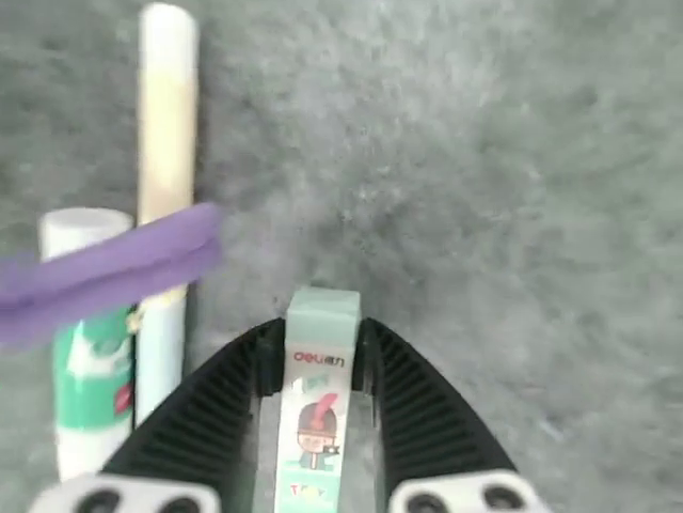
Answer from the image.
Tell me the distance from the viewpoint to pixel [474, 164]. about 4.8 inches
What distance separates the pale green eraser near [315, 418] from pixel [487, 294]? about 2.2 inches
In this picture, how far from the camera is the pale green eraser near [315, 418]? about 4.9 inches
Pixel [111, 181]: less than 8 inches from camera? yes
